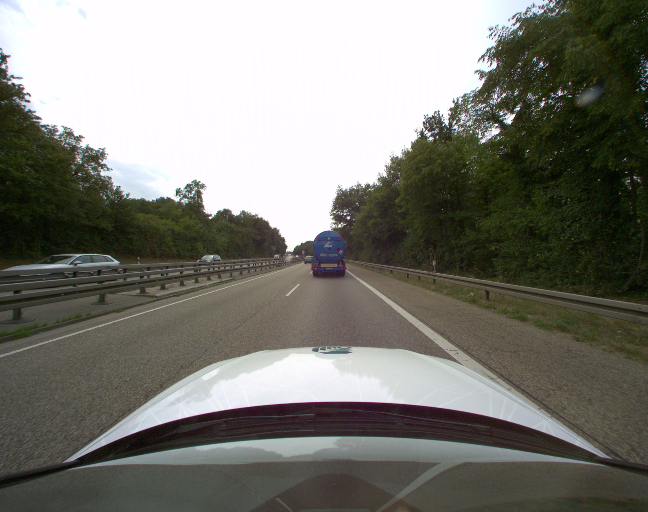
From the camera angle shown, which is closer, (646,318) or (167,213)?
(646,318)

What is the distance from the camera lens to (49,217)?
60.4 ft

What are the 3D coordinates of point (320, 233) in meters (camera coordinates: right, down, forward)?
(-0.56, -1.46, 16.94)

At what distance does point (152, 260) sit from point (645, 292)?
140 feet

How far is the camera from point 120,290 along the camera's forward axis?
7748mm

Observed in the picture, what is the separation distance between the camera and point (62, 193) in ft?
65.8

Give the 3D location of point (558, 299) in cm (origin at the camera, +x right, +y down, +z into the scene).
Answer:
(500, 96, 527)

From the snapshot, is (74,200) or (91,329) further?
(74,200)

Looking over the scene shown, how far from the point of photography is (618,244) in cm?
719

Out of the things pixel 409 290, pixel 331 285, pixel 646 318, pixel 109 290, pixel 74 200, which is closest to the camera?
pixel 646 318

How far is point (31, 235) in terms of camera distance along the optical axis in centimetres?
2039

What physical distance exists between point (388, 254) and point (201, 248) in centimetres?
3456

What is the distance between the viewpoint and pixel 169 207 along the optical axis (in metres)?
70.5

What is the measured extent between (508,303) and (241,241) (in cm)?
6471

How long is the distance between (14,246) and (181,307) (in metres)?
23.0

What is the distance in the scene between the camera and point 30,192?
1702 cm

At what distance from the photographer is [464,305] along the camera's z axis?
23.5ft

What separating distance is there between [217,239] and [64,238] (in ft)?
99.2

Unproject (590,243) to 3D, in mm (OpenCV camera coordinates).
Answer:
(8556, -365, 7921)

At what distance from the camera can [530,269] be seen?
35.5 ft

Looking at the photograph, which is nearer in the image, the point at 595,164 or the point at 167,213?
the point at 595,164

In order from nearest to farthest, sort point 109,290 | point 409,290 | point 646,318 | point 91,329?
point 646,318, point 91,329, point 109,290, point 409,290

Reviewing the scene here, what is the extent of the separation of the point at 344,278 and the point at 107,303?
42.2 feet
